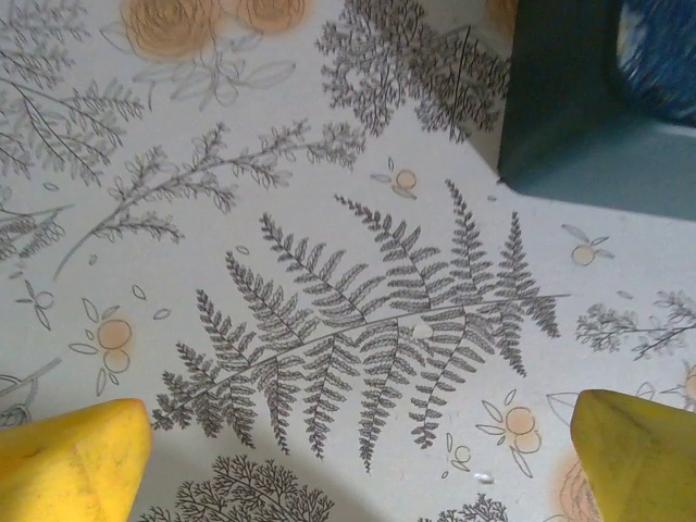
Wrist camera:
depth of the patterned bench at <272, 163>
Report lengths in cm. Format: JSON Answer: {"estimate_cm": 16}
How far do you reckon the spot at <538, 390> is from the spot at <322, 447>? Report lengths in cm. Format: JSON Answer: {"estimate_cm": 8}
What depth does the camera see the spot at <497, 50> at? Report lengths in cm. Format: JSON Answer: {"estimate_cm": 17}
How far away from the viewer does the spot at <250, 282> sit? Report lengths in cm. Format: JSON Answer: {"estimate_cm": 16}
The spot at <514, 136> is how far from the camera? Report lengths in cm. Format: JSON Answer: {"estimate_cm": 15}
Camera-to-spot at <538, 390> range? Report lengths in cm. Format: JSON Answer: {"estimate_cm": 16}
